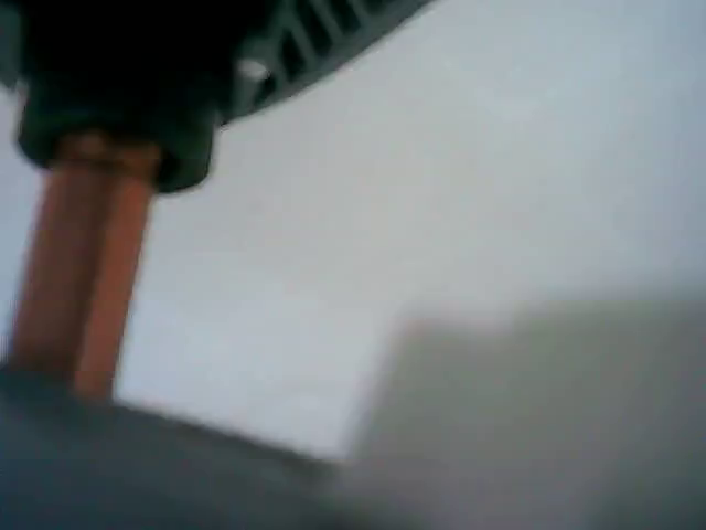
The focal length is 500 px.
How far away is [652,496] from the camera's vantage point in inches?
6.78

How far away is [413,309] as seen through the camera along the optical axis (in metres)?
0.247

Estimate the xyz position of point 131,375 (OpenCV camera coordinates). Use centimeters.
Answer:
(-11.3, 5.4, 24.2)

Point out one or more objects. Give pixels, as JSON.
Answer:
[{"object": "sleeve", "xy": [110, 123]}]

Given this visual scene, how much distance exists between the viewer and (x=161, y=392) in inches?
9.21

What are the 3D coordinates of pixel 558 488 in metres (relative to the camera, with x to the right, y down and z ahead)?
(0.069, 0.080, 0.179)

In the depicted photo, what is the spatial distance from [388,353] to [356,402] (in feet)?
0.091

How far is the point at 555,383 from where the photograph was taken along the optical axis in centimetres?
20.8

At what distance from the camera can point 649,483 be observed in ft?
0.577

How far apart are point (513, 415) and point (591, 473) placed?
3.3 cm

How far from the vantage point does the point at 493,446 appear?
0.636ft

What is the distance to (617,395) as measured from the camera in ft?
0.658

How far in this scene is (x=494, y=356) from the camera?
22.1 centimetres

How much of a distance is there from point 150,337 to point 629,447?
8.82 inches

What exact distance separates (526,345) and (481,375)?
0.025 metres
